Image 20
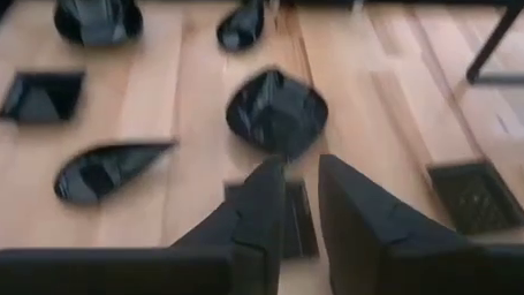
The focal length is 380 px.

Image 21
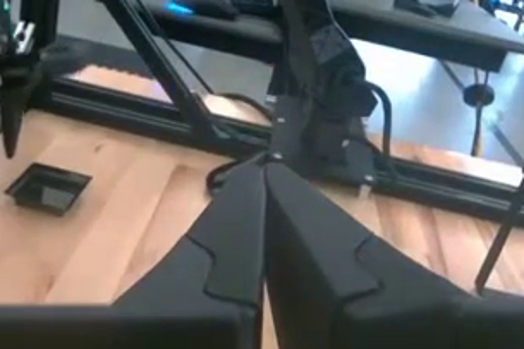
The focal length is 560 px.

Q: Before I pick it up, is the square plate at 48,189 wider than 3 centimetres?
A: Yes
